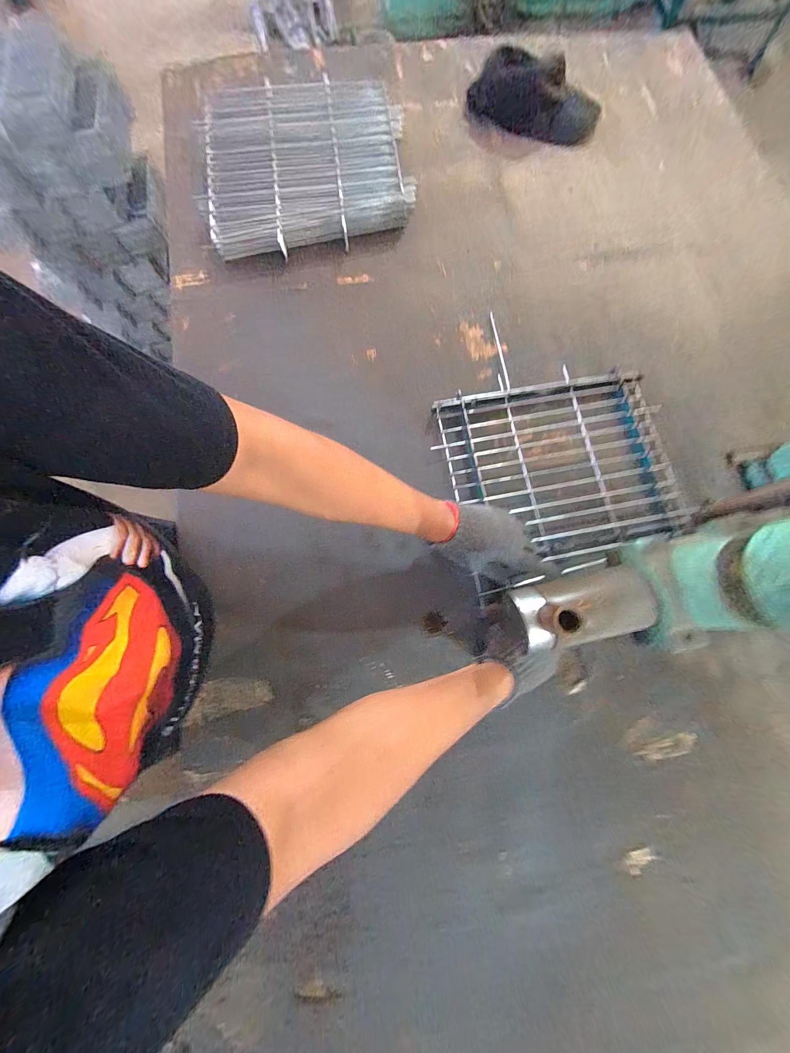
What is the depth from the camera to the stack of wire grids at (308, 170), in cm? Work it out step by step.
Opposite edges: (205, 183), (416, 183)
Real size parallel to the image plane ~ 41.0 cm
Size in the image = 416 - 205 = 211 px
Focal length ~ 340 px
Depth = focal length * real size / size in the image = 340 * 41.0 / 211 = 66.1 cm
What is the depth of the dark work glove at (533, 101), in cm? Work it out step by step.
Opposite edges: (466, 107), (601, 107)
Real size parallel to the image plane ~ 27.0 cm
Size in the image = 601 - 466 = 135 px
Depth = focal length * real size / size in the image = 340 * 27.0 / 135 = 68.0 cm
